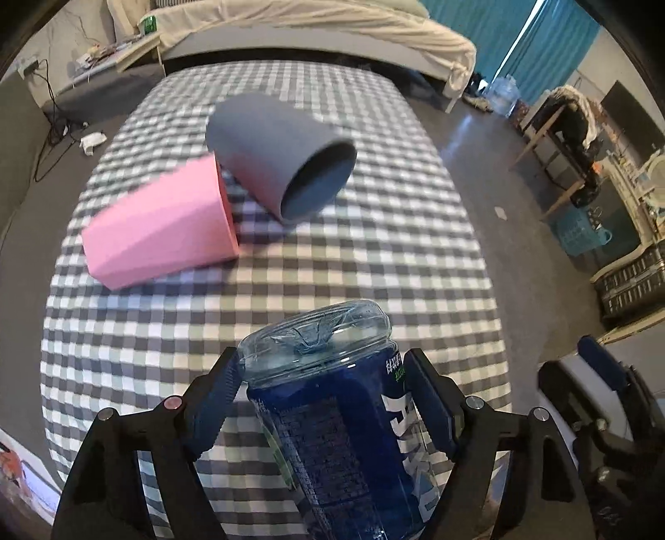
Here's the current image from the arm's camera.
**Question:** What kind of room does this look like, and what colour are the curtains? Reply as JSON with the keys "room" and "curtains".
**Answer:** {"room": "bedroom", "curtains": "teal"}

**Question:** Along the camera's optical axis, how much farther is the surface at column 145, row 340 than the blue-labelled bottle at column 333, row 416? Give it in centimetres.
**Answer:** 5.2 cm

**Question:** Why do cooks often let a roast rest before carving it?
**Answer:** Resting helps the meat keep more of its juices when it is cut.

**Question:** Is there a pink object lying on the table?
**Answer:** Yes, a pink object is lying on its side on the table.

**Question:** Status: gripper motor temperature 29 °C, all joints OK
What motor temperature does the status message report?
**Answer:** 29 °C

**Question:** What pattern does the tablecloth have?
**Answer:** It has a checked gingham pattern in dark and white.

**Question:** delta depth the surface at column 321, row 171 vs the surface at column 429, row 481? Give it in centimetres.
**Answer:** 11.0 cm

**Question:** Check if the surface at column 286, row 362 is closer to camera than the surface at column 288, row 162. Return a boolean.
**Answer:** True

